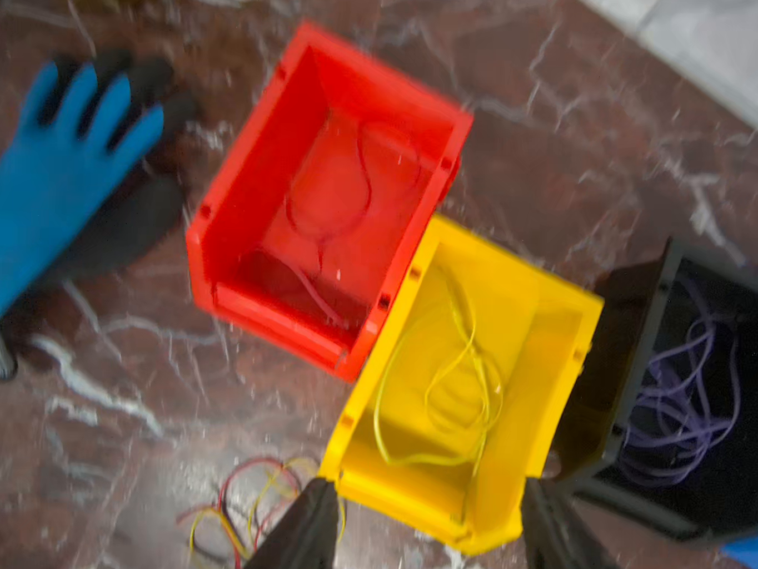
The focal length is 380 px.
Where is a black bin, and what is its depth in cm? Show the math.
Location: (723, 506)
Endpoints: (651, 528), (726, 261)
Size in the image = √((726 - 651)² + (528 - 261)²) = 277 px
Actual size ≈ 18.3 cm
Depth = focal length · actual size / size in the image = 380 · 18.3 / 277 = 25.1 cm
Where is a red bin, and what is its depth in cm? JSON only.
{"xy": [334, 179], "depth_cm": 30.0}
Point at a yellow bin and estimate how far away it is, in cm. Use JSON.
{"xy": [490, 325], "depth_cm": 30.4}
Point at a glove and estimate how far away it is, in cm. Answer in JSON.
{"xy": [86, 133], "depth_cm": 26.7}
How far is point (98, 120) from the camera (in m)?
0.261
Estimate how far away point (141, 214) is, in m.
0.273
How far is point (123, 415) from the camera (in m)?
0.273
